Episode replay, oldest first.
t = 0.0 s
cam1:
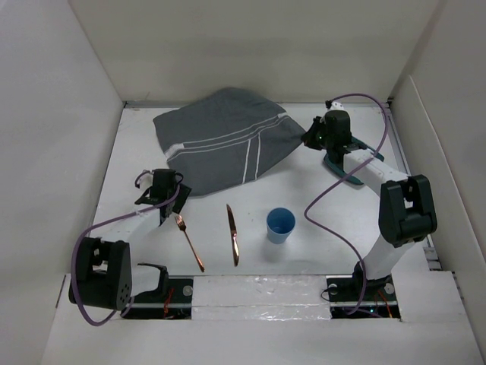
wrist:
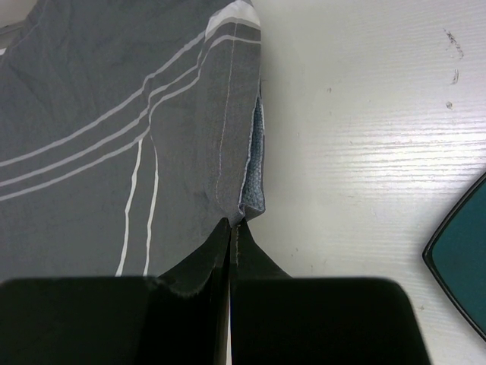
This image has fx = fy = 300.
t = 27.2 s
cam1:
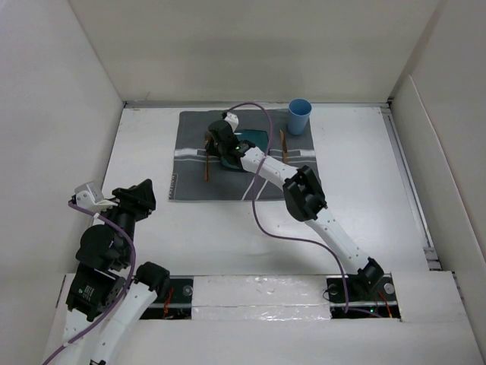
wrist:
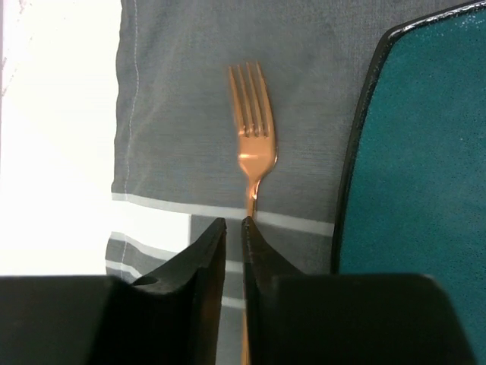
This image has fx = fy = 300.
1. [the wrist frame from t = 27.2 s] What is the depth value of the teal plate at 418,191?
approx. 10.8cm
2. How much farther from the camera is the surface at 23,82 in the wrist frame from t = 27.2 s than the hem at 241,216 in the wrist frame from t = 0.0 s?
18.4cm
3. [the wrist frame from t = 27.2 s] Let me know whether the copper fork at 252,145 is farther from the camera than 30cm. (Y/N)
N
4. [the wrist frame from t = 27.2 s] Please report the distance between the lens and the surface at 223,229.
approx. 13.1cm
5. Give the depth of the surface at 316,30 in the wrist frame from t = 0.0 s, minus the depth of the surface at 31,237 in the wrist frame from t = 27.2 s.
-4.2cm
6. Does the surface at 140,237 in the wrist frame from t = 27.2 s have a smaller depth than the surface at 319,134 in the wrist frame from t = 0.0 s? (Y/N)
Y
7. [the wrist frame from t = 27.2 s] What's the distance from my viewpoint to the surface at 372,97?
approx. 11.6cm
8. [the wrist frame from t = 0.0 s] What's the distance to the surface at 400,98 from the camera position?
approx. 23.7cm
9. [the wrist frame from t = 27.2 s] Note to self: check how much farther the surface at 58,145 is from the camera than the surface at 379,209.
approx. 16.6cm
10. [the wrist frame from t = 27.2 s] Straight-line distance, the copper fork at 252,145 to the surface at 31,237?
approx. 28.8cm
